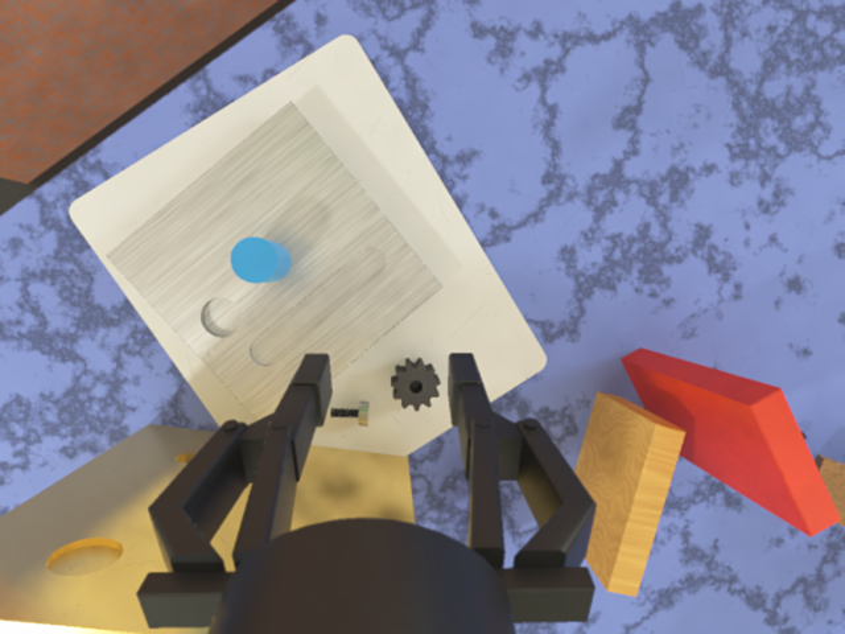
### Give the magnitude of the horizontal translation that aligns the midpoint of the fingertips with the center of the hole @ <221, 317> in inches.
4.8 in

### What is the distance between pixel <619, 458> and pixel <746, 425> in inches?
3.6 in

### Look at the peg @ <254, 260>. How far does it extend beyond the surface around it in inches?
1.6 in

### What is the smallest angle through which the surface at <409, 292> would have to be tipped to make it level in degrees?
0 degrees

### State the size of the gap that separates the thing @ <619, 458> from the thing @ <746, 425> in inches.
0.5 in

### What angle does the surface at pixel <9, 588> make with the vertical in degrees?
0 degrees

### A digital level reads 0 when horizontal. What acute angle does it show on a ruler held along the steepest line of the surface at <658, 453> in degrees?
0 degrees

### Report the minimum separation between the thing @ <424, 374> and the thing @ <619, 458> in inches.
5.2 in

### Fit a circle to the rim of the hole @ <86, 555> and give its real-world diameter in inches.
1.1 in

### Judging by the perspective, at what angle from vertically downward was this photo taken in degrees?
7 degrees

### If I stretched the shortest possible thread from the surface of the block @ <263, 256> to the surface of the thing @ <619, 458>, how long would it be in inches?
6.3 in

